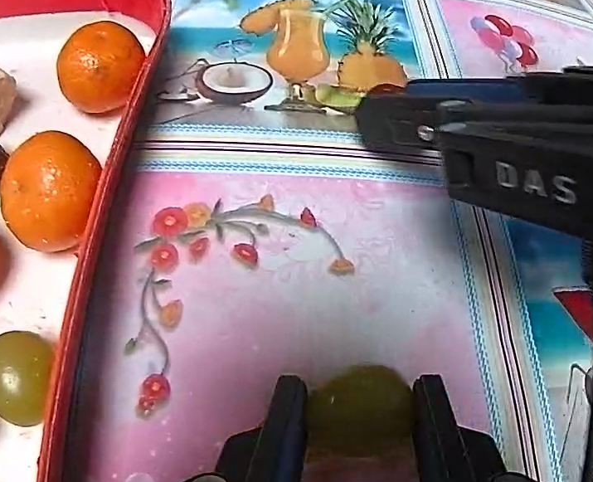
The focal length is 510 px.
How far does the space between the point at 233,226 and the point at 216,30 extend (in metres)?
0.12

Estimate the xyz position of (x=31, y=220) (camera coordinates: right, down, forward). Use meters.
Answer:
(-0.078, -0.007, 0.136)

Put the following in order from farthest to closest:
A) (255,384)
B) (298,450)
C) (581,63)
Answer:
(581,63) > (255,384) > (298,450)

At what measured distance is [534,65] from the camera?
0.806 ft

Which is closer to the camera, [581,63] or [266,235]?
[266,235]

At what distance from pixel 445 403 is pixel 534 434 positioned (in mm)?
63

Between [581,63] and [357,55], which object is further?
[581,63]

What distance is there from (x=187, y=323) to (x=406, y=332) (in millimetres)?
68

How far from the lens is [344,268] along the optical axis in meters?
0.17

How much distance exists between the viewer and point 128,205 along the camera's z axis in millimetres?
173

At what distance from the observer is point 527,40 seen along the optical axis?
0.26 metres

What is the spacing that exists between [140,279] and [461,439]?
111mm

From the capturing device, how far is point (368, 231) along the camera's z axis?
0.578 ft

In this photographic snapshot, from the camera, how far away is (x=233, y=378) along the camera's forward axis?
14.4cm

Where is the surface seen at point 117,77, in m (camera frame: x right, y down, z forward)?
(-0.067, -0.060, 0.174)

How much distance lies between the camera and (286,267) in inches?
6.53

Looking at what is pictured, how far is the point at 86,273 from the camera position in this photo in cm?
13.1
